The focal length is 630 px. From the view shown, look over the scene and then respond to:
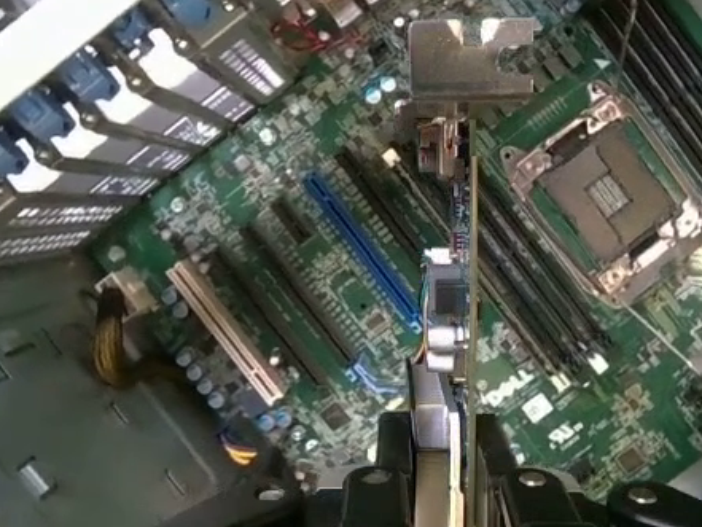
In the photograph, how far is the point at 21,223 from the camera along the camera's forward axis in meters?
0.25

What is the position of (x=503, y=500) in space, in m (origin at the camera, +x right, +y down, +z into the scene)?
(0.025, 0.039, 0.103)

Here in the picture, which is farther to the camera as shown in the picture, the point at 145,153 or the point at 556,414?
the point at 556,414

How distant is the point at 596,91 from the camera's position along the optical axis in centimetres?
30.6

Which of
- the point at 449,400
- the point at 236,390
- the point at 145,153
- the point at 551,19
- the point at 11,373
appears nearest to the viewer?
the point at 449,400

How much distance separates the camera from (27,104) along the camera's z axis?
20.2 centimetres

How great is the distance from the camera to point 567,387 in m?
0.32

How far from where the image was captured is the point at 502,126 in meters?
0.31

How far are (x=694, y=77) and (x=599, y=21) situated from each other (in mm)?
55

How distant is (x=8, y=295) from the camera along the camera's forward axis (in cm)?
26.9

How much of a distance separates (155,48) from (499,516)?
0.18m

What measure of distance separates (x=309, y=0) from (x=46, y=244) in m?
0.16

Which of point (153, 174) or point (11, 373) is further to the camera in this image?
point (153, 174)

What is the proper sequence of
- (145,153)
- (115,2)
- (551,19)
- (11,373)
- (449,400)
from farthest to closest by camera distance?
(551,19) > (145,153) > (11,373) > (115,2) > (449,400)

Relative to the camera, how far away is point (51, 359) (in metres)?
0.27

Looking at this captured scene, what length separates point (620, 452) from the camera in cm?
32.2

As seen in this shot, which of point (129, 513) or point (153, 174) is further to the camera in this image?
point (153, 174)

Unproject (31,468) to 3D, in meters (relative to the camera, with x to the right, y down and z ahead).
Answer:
(-0.107, 0.069, 0.219)

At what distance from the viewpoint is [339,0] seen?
11.66 inches

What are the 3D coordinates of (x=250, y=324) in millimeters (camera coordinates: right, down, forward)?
(-51, 31, 330)

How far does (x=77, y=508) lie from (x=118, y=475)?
30mm

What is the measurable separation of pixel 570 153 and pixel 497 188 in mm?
41

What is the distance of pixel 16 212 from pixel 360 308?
0.16 meters
